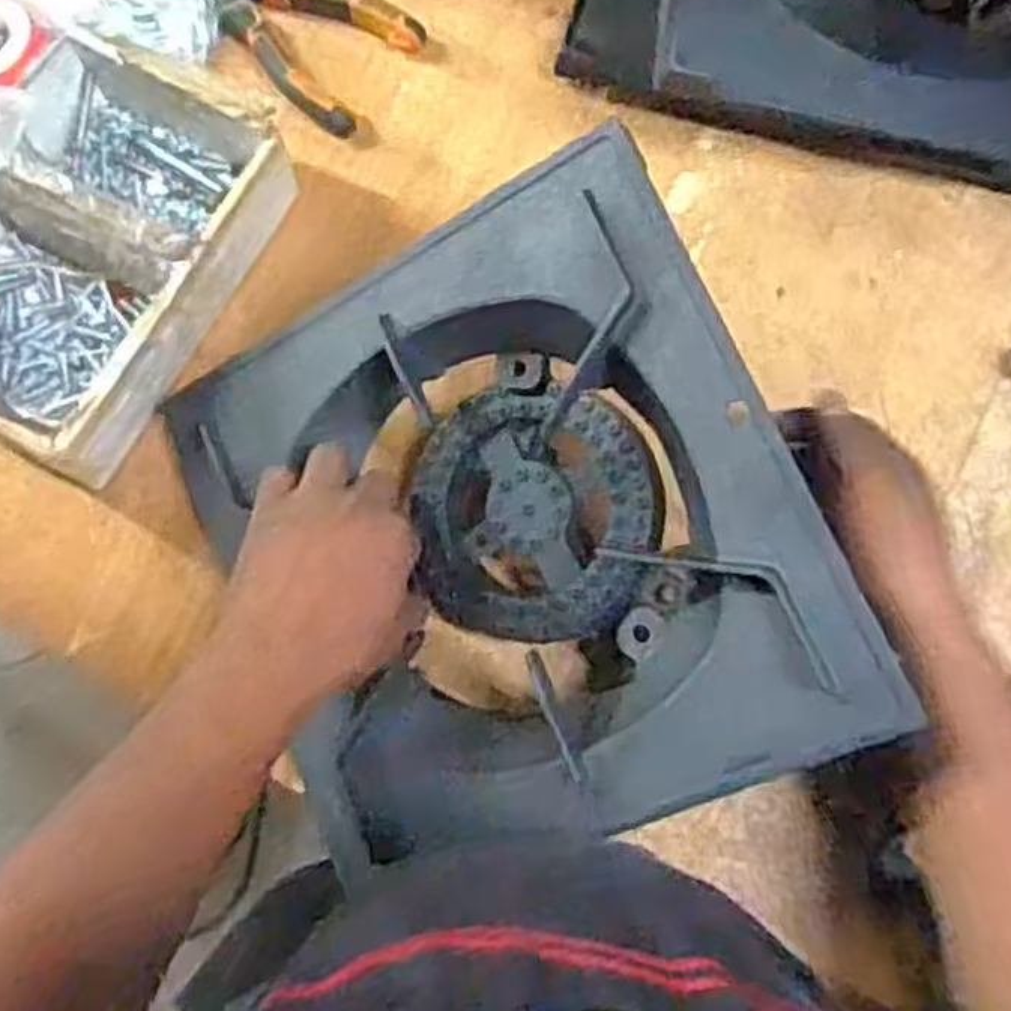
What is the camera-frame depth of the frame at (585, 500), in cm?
54.4
